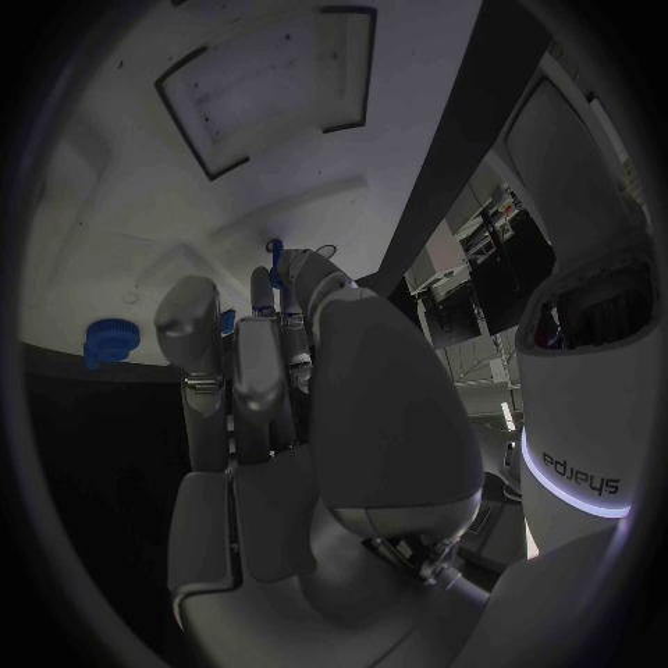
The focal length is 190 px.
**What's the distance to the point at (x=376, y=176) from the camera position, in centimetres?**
It's 11.1 cm away.

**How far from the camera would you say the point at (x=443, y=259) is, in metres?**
I'd estimate 1.143 m.

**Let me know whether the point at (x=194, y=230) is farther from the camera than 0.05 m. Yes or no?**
Yes.

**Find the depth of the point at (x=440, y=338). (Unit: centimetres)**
136.8 cm, roughly.

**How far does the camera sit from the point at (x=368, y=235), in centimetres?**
Roughly 17.6 cm from the viewpoint.

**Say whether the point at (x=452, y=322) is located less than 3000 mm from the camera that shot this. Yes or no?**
Yes.

